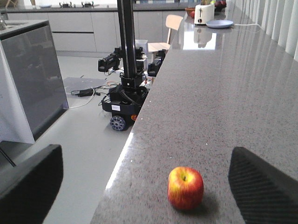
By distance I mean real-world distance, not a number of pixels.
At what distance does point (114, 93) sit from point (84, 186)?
946 millimetres

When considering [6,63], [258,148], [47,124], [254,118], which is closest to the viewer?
[258,148]

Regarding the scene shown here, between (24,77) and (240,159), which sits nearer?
(240,159)

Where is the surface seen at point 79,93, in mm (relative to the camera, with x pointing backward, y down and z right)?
(-2948, -142, -884)

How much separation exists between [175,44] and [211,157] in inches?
44.19

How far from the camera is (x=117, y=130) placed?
2.20 m

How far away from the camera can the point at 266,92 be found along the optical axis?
863 mm

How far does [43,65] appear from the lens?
7.040 feet

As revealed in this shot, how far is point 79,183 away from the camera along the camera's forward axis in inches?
64.90

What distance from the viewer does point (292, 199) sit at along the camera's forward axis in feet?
0.24

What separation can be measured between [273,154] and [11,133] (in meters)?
2.15

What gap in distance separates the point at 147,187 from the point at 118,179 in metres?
0.07

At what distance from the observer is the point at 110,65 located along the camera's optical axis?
2.39m

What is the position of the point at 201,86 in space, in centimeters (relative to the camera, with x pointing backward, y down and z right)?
(-93.7, -7.4, 21.8)

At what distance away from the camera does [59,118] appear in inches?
96.23

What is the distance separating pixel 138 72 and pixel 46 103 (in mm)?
949

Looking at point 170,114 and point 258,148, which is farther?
point 170,114

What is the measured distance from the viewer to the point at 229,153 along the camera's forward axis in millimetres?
574

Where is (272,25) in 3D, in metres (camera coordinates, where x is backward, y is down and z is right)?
(-1.594, -0.543, 0.856)

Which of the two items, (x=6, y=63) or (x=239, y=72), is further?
(x=6, y=63)

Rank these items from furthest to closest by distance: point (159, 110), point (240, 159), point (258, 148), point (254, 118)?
point (159, 110)
point (254, 118)
point (258, 148)
point (240, 159)

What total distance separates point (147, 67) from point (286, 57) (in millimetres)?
1541

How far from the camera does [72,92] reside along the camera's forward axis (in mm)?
3007
